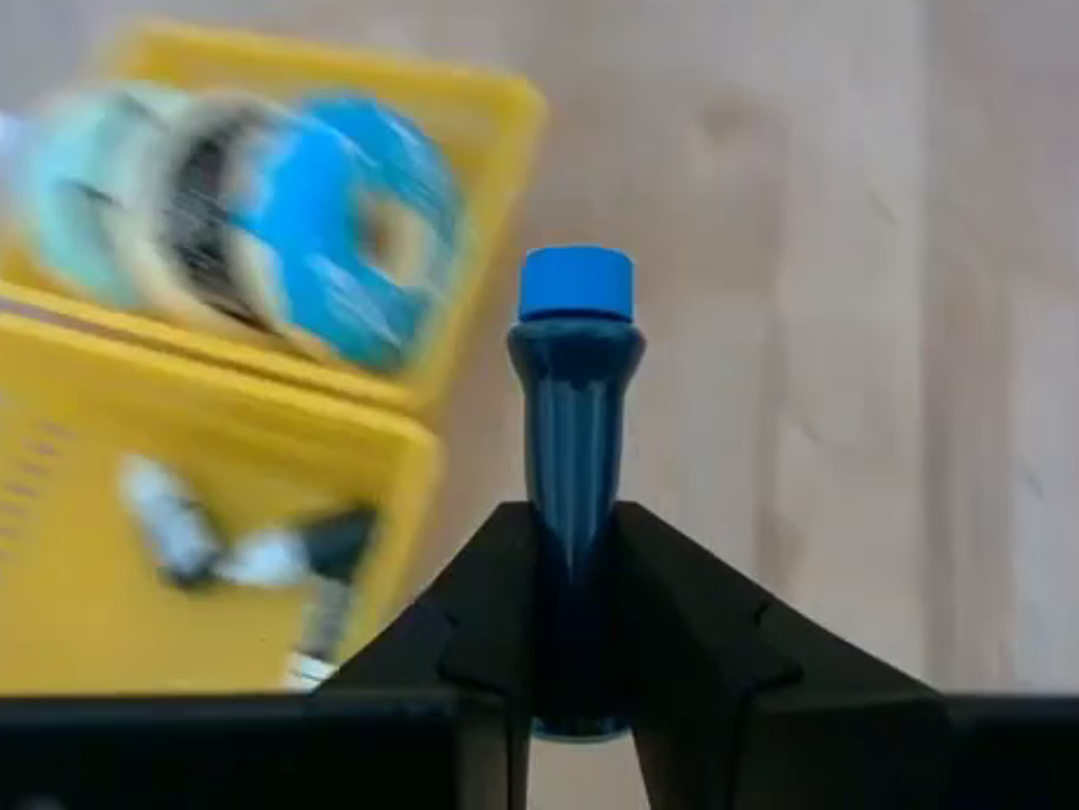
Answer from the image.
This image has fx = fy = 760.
Suppose a lens blur is added that grows stronger with distance from the camera. Which of the light-blue donut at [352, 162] or the small dark bottle at [574, 338] would be less blurred?
[A] the light-blue donut [B] the small dark bottle
[B]
In a pixel editor, which arrow, right or left, would you hold to drag a marker placed on the round blue cap at [574, 275] over to the light-blue donut?
[A] right [B] left
[B]
Sliding the small dark bottle at [574, 338] straight sideways in the image until it meets the light-blue donut, which direction would it travel: right or left?
[A] right [B] left
[B]
Going from the bottom of the image toward the top, which do you get to later: the small dark bottle at [574, 338] or the light-blue donut?
[A] the small dark bottle [B] the light-blue donut
[B]
